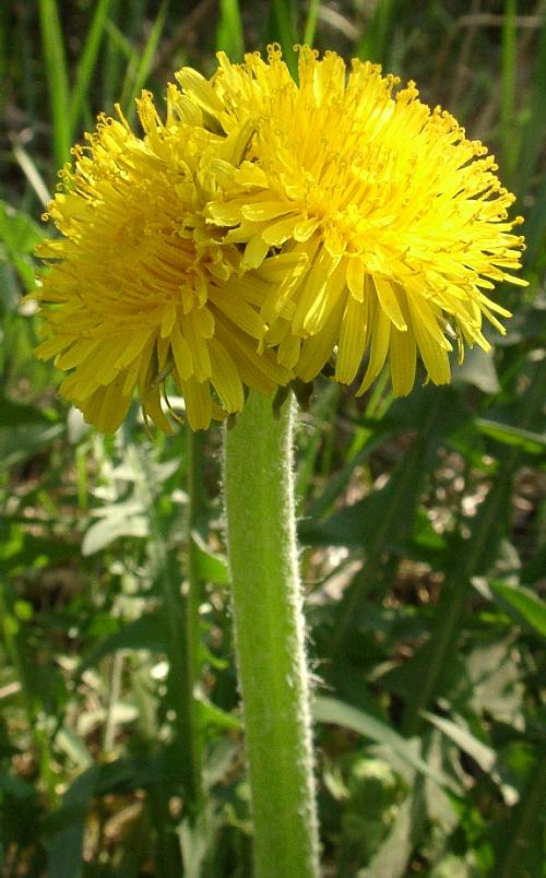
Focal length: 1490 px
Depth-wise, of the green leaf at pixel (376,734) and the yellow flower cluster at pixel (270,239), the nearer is the yellow flower cluster.
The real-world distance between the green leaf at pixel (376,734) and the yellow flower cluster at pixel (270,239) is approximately 87 mm.
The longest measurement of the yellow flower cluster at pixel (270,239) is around 54 mm.
